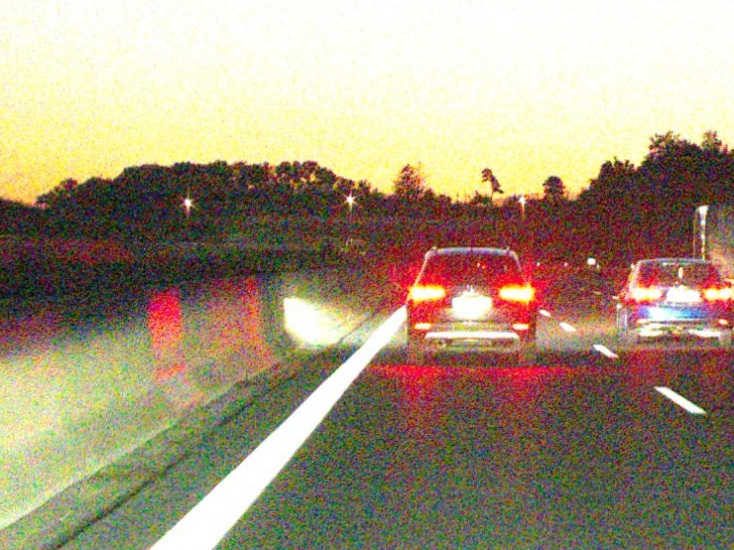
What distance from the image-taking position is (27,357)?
66.7 ft

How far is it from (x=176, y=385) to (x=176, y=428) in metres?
1.98

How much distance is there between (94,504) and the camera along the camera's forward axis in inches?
821

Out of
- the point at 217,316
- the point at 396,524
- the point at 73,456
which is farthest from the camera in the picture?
the point at 217,316

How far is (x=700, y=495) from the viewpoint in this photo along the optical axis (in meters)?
21.4

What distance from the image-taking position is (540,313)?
44431 millimetres

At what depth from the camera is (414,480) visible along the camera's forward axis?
2259cm

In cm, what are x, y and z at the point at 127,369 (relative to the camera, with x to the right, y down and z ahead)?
(-177, 69, 2569)

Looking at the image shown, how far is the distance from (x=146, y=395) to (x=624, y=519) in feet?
26.3

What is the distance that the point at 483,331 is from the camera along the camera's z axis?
4423 cm

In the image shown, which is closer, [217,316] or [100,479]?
[100,479]

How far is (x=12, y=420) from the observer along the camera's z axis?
19.5 metres

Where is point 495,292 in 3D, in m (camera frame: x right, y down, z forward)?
(1.64, 0.23, 44.13)

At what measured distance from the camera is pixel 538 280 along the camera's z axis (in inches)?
1750

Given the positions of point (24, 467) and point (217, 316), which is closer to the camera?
point (24, 467)

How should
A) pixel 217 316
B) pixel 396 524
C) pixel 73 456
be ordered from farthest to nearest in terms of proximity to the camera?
pixel 217 316, pixel 73 456, pixel 396 524

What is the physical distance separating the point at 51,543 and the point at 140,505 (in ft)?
7.99

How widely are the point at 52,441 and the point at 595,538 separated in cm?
409

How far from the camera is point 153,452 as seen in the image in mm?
25392

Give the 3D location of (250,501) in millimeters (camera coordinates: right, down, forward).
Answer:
(-692, 1335, 20513)

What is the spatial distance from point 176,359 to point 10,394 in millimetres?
10144

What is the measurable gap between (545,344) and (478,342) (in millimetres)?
876
